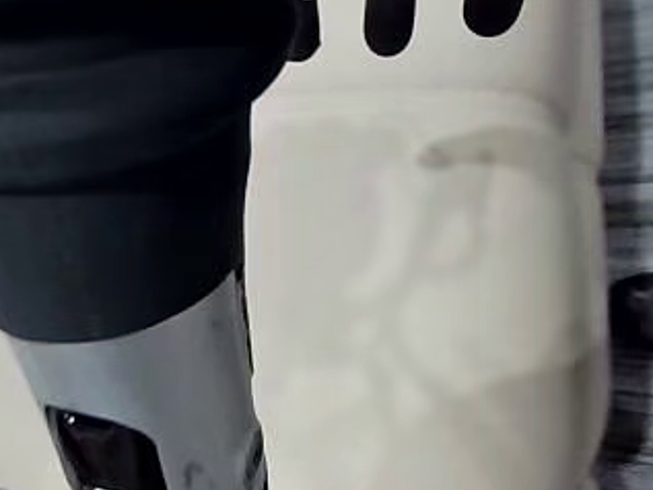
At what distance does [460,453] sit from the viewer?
0.234 metres

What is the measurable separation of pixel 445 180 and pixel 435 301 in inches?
1.84

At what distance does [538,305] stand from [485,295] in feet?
0.094

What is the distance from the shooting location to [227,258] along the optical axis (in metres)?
0.067

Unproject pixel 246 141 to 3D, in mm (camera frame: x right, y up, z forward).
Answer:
(-9, 11, 66)

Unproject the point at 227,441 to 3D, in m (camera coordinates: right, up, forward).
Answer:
(-0.011, -0.022, 0.073)

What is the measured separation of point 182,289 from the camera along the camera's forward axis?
0.062 meters

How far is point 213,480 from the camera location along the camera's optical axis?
2.89 inches

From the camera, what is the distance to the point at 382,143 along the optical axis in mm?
242

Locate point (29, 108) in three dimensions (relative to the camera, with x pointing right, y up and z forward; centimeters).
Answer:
(-2.5, 1.1, 5.0)

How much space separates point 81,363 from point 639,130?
607 mm

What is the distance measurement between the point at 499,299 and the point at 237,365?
189 mm

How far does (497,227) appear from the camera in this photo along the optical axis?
24.9 cm

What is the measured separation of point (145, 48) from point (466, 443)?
0.704ft

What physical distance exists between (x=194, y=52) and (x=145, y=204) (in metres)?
0.015

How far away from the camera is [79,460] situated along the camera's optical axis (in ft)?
0.225

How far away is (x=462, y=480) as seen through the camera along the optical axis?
23.4 centimetres

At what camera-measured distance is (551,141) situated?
10.93 inches
